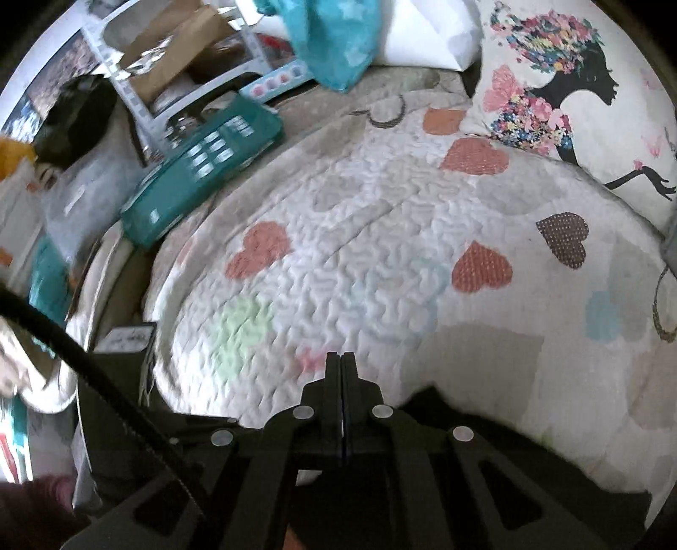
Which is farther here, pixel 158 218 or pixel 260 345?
pixel 158 218

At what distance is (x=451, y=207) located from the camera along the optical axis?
0.262 meters

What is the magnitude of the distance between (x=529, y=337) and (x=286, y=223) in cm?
30.2

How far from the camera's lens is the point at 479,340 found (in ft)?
0.632

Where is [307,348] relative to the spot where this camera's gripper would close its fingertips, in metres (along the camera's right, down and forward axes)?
(-0.026, 0.016, 0.105)

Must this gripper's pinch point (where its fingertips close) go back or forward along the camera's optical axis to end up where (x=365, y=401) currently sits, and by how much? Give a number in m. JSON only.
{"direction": "back", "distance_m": 0.043}

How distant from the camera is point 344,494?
0.157 m

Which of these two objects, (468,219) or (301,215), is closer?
(468,219)

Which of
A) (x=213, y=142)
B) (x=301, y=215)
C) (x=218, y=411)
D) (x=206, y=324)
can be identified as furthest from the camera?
(x=213, y=142)

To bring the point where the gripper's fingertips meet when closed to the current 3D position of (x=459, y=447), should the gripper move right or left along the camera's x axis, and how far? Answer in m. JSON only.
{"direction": "right", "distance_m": 0.033}

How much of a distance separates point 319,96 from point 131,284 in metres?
0.489

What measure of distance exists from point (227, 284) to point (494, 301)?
11.61 inches

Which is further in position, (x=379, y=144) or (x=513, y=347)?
(x=379, y=144)

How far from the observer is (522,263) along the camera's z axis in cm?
20.7

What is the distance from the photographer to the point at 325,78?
0.380m

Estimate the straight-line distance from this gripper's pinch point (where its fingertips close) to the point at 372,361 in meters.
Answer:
0.093

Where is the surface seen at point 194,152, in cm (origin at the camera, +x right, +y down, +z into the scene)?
(-24.7, -24.5, 36.2)

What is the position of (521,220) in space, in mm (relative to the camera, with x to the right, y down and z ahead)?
(206, -79, 225)

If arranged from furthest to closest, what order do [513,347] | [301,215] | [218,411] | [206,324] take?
1. [301,215]
2. [206,324]
3. [218,411]
4. [513,347]

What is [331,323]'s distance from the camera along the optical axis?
0.242 meters

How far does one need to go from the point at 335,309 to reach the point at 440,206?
0.166m

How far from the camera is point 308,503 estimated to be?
16.0cm

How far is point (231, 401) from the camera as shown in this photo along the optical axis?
23.2cm

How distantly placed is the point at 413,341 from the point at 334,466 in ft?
0.541

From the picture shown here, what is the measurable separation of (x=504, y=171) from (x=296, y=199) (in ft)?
0.926

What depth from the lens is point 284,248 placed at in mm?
303

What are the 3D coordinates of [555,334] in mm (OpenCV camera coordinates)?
(195, 37, 166)
